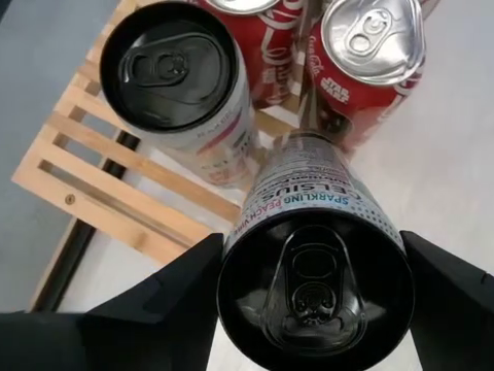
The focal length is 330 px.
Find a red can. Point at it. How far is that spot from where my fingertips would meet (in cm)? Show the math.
Where the fingertips would meet: pixel (300, 246), depth ≈ 11.0 cm
Red can: pixel (365, 40), depth ≈ 15.7 cm
Forward = object depth − fingertip depth = 15.7 − 11.0 = 4.7 cm
Right of the fingertips ≈ 3.6 cm
Down from the fingertips ≈ -8.9 cm
Distance = √(forward² + right² + down²) = √(4.7² + 3.6² + (-8.9)²) = 10.7 cm
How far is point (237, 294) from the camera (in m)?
0.09
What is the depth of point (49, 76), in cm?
136.4
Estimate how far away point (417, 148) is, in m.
0.45
